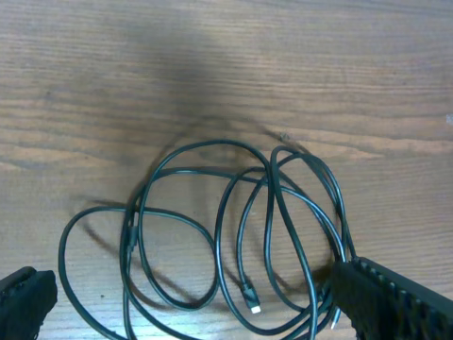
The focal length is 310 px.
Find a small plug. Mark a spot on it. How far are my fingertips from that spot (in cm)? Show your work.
Where the fingertips would meet: at (189, 279), depth: about 9.5 cm
Small plug: at (249, 293), depth: about 27.8 cm
Ahead = object depth - fingertip depth = 27.8 - 9.5 = 18.3 cm
Right of the fingertips: about 5.3 cm
Down from the fingertips: about 7.8 cm
Total distance = sqrt(ahead^2 + right^2 + down^2) = sqrt(18.3^2 + 5.3^2 + 7.8^2) = 20.6 cm
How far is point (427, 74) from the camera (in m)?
0.376
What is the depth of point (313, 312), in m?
0.268
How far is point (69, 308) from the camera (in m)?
0.257
